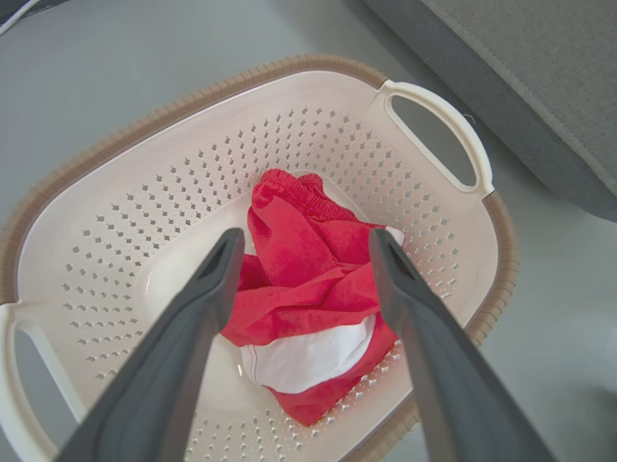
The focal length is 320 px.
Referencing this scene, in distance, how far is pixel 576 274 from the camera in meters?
0.376

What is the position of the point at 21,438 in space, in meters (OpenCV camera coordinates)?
(-0.099, 0.072, 0.099)

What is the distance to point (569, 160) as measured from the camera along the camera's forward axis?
11.72 inches

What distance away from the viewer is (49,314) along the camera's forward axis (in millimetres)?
153

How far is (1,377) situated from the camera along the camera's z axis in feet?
0.352

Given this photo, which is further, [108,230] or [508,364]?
[508,364]

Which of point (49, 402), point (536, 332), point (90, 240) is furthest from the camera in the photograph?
point (536, 332)

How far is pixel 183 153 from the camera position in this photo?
0.227m

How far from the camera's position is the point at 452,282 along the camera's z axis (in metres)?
0.236

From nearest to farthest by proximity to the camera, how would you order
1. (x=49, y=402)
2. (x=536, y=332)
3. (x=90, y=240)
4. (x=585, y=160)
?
1. (x=90, y=240)
2. (x=49, y=402)
3. (x=585, y=160)
4. (x=536, y=332)

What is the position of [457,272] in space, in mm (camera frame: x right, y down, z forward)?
(109, 30, 234)

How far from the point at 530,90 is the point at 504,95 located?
25 millimetres

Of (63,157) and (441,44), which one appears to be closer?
(63,157)

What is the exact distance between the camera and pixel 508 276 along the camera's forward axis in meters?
0.194

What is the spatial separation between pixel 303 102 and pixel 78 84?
0.259 meters

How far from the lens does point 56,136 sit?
0.976ft

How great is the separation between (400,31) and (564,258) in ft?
1.113

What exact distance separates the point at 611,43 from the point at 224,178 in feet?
1.079

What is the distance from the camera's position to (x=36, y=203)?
156 mm

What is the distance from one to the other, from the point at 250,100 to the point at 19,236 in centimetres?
16.8

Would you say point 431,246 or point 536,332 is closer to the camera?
point 431,246

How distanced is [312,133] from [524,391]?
322 millimetres

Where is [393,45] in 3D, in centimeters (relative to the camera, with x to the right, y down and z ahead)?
(12.6, -27.6, 45.8)
